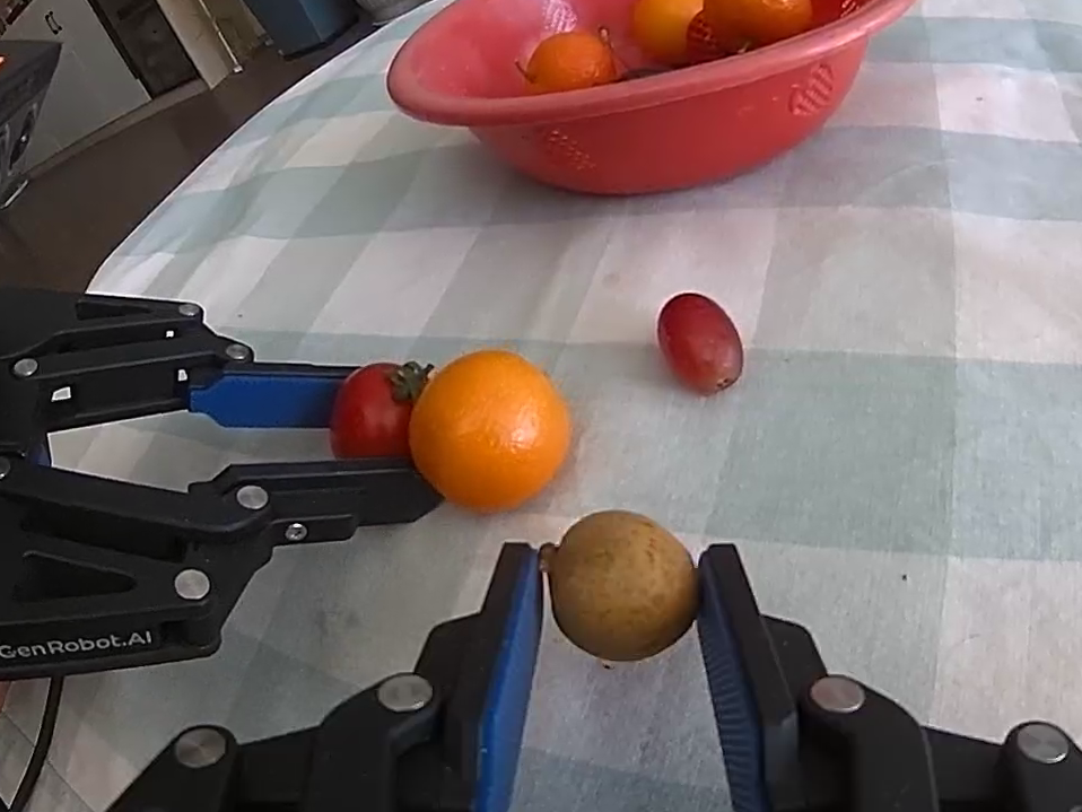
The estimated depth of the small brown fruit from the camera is 11.0 centimeters.
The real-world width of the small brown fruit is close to 2.6 centimeters.
